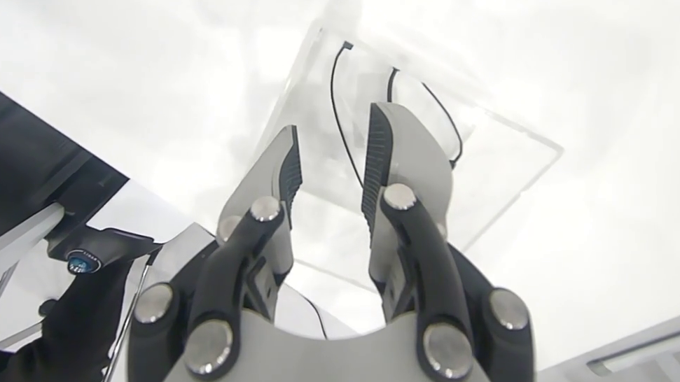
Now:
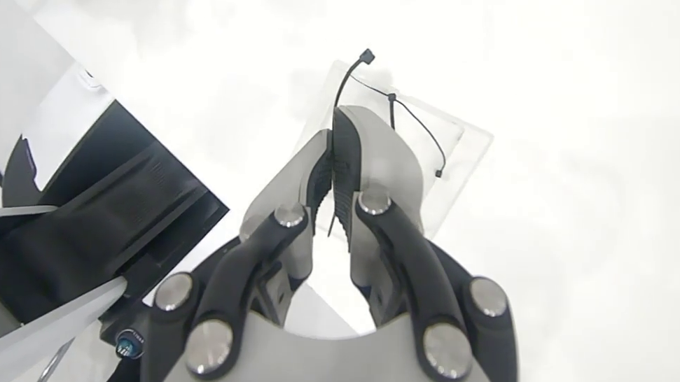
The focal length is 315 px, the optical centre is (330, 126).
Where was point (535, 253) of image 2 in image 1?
[540, 246]
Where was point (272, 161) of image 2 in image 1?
[209, 139]
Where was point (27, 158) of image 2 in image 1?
out of view
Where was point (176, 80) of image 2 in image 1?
[10, 0]
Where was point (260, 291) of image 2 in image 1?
on the gripper
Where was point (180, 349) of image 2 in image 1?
on the gripper
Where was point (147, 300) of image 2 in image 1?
[92, 224]
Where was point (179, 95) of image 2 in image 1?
[25, 29]
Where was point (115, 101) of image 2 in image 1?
out of view
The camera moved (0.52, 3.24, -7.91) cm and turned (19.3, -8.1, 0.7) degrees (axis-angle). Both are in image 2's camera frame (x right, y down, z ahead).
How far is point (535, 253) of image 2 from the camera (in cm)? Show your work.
Match in image 1: (540, 246)
Lens distortion: small
Without the rotation = (540, 246) rotated by (-19.3, 8.1, -0.7) degrees = (679, 418)
Shift in y = 418 - 253 = 165 px
Pixels from centre = 418 - 126 = 292 px
Depth = (focal length × move down - pixels from centre × move ahead) / shift = (315 × 3.24 - 292 × (-7.91)) / 165 = (1020.6 - (-2309.72)) / 165 = 3330.32 / 165 = 20.2 cm
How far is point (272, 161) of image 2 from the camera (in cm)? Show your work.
Match in image 1: (209, 139)
Lens distortion: small
Without the rotation = (209, 139) rotated by (-19.3, 8.1, -0.7) degrees = (252, 249)
Shift in y = 249 - 161 = 88 px
Pixels from centre = 249 - 126 = 123 px
Depth = (focal length × move down - pixels from centre × move ahead) / shift = (315 × 3.24 - 123 × (-7.91)) / 88 = (1020.6 - (-972.93)) / 88 = 1993.53 / 88 = 22.7 cm
